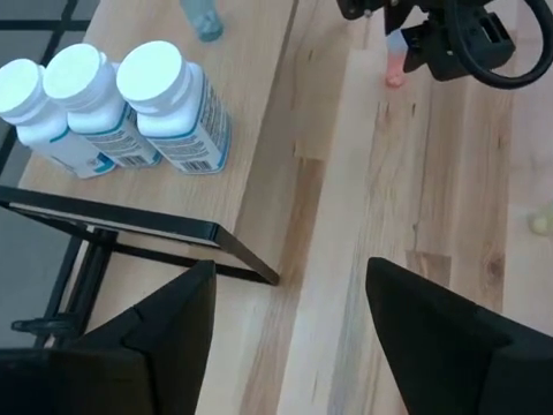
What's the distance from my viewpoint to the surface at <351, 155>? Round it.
around 41 cm
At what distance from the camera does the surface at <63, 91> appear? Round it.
around 21 cm
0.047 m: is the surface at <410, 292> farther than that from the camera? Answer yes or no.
yes
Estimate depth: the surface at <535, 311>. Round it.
around 33 cm
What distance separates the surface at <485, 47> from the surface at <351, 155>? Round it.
around 17 cm
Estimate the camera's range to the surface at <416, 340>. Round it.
around 8 cm
